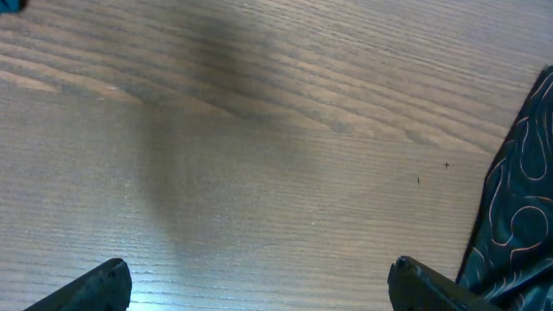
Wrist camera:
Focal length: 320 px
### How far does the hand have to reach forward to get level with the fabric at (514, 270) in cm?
15.8

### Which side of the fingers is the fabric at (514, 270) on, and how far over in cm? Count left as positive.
-24.9

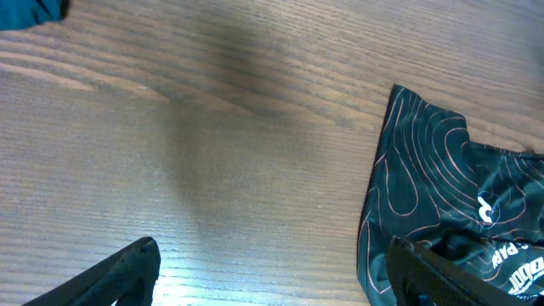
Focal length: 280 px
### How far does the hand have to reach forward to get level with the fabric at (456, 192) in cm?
18.3

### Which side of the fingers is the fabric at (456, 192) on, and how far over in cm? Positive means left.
-20.2

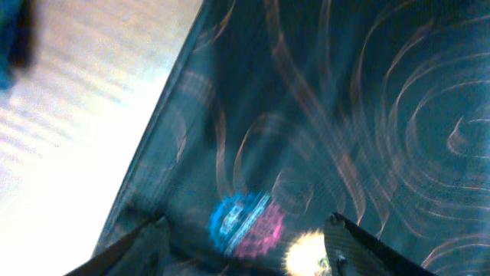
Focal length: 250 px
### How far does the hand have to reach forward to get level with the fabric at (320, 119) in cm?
3.7

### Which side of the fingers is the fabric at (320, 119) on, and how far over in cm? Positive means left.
-3.5

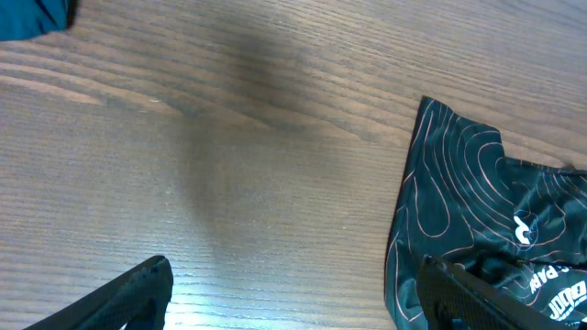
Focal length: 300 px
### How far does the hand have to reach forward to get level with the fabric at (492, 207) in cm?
18.5

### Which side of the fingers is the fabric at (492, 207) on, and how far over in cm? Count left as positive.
-20.3

